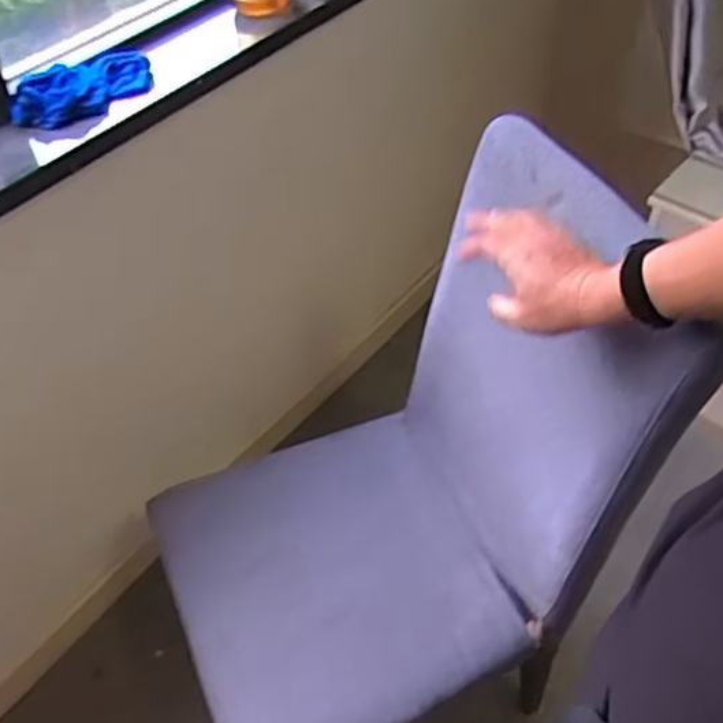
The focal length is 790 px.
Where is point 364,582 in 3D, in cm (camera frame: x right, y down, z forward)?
(0.4, 30.6, 110.0)

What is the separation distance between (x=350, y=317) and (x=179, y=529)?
88.3cm

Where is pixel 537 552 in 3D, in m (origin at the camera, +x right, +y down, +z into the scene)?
(0.228, 0.247, 1.032)

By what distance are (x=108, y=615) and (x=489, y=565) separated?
0.805 metres

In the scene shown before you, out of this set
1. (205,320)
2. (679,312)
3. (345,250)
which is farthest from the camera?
(345,250)

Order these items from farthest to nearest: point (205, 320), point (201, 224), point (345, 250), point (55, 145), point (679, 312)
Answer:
1. point (345, 250)
2. point (205, 320)
3. point (201, 224)
4. point (55, 145)
5. point (679, 312)

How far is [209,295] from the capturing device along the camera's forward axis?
149.9cm

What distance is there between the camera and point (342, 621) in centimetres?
107.3

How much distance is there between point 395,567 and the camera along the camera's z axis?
43.58 inches

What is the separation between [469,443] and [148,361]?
2.212ft

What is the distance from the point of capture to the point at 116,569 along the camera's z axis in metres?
1.529

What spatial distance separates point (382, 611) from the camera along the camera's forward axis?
3.526ft

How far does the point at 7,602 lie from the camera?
55.12 inches

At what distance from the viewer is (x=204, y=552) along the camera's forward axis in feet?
3.735

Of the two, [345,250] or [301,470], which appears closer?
[301,470]

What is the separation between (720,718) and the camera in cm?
30.8

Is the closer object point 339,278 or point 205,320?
point 205,320

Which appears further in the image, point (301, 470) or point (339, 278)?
point (339, 278)

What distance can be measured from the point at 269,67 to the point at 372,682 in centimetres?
90.3

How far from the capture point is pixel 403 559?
3.655 feet

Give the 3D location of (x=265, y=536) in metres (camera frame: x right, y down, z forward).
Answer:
(-0.139, 0.254, 1.150)

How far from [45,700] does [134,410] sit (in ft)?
1.790

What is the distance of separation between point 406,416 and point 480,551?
23.8 centimetres
